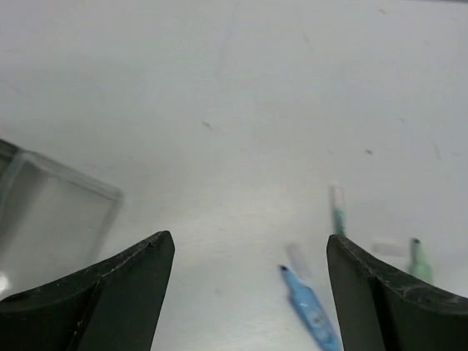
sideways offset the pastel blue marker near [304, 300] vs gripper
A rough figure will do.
right: 53 millimetres
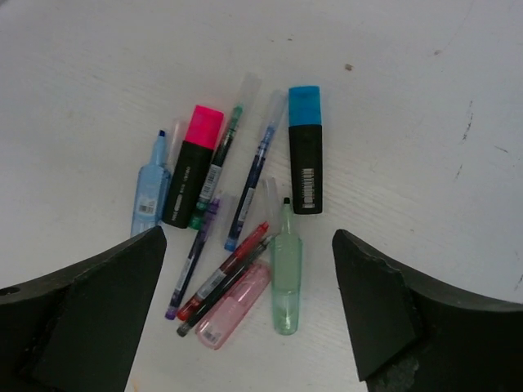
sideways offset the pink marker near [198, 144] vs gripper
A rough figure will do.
left: 47 millimetres
